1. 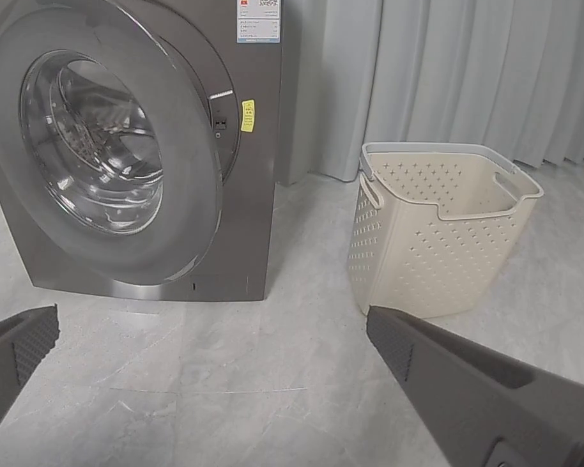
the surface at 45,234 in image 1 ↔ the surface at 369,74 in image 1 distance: 1.099 meters
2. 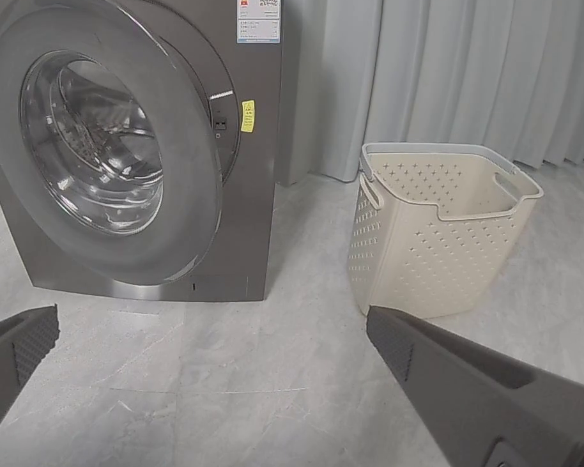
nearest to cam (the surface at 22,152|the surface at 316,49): the surface at 22,152
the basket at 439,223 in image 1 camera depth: 0.641 meters
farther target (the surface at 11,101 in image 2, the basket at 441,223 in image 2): the basket at 441,223 in image 2
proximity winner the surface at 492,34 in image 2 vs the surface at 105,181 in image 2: the surface at 105,181 in image 2
